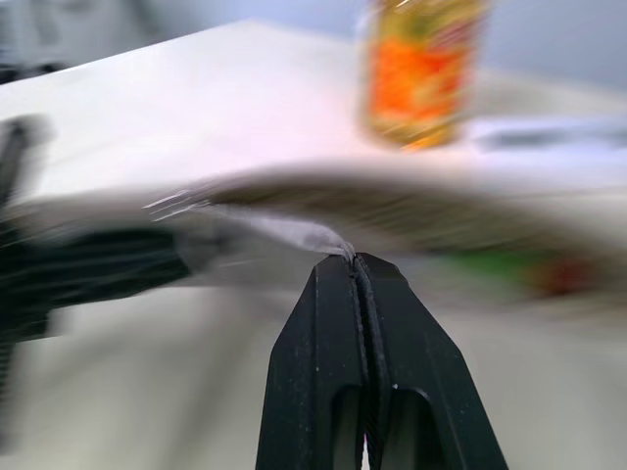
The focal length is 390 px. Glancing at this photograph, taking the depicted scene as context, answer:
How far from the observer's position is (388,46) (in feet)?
1.048

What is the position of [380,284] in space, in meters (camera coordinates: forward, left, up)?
(0.076, -0.014, -0.010)

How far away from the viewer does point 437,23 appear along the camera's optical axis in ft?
1.018

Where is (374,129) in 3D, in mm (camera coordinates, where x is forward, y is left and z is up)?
(365, -62, 99)

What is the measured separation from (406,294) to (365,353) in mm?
16

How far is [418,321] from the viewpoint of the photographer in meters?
0.068

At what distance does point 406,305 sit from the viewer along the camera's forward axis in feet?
0.233

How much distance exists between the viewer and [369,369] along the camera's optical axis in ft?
0.204

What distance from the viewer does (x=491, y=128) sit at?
1.098ft

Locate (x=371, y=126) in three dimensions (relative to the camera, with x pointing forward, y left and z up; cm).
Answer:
(36.6, -6.0, 10.2)

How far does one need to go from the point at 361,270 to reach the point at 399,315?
0.016 metres

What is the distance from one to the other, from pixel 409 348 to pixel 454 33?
12.93 inches

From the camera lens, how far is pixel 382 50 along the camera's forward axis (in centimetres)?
32.2

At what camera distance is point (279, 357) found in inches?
2.48

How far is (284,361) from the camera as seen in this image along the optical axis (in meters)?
0.062
